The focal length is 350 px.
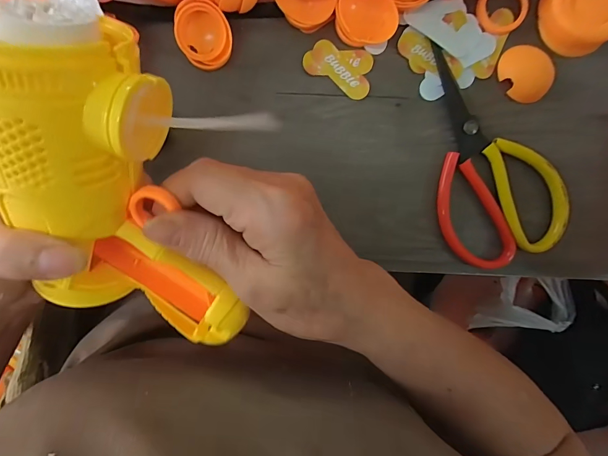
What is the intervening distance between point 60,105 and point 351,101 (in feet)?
0.675

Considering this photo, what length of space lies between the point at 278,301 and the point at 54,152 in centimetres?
10.1

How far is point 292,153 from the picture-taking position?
0.865 feet

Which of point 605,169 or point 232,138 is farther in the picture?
point 605,169

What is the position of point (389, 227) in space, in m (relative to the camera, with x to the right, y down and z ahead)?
(0.066, -0.001, 0.280)

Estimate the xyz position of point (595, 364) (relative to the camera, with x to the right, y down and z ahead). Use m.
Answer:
(0.388, 0.184, 0.509)

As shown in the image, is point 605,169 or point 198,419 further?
point 605,169

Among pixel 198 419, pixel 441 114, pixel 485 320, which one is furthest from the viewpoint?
pixel 485 320

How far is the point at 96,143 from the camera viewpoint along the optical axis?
119mm

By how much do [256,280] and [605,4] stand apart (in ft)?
1.027

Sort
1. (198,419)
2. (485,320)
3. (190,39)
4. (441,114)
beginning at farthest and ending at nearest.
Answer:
1. (485,320)
2. (441,114)
3. (190,39)
4. (198,419)

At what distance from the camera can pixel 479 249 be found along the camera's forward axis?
0.283 metres

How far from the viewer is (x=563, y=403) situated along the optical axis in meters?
0.567

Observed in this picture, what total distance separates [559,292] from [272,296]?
46.5 centimetres

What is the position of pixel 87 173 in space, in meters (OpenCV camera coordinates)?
(-0.083, -0.021, 0.125)

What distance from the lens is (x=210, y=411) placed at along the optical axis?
0.159m

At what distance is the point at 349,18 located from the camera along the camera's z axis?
0.815 ft

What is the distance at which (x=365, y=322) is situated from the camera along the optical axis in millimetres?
163

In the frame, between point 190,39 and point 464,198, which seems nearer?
point 190,39

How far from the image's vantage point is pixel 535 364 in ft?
1.986

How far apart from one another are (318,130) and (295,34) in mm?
72

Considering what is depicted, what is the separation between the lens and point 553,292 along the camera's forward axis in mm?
472

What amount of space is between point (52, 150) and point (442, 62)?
0.866ft
